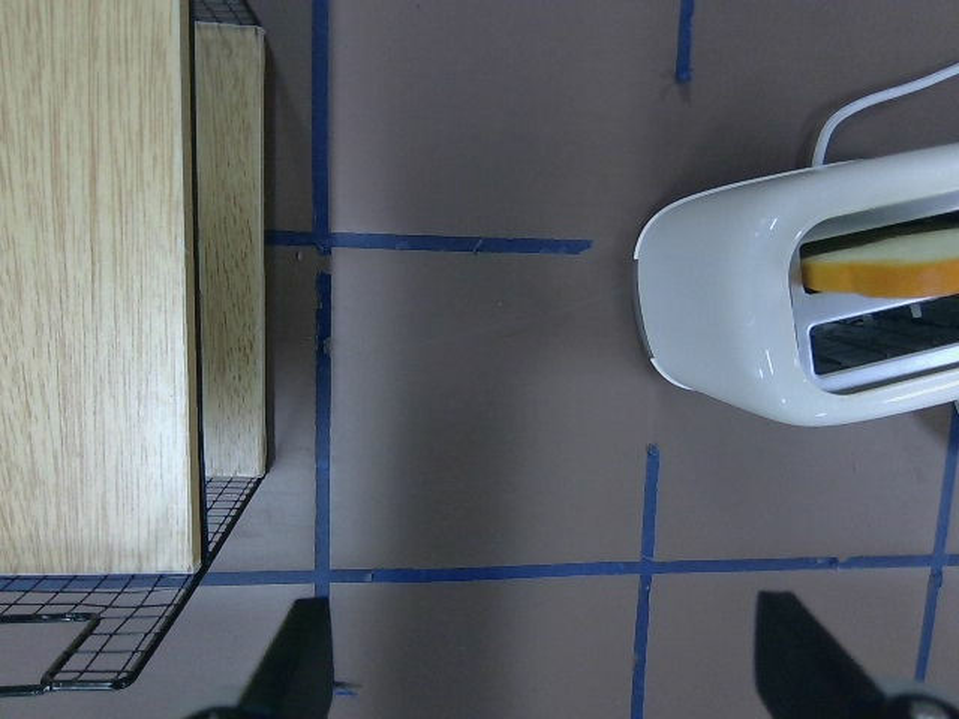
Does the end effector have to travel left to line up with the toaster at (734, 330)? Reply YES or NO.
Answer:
NO
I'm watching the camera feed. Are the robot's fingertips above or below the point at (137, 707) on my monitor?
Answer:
above
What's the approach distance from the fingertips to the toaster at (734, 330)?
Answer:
around 7.8 in
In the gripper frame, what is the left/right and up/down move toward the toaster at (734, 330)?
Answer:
right 4.4 in, up 2.0 in
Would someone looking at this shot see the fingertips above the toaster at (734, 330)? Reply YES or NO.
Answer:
NO
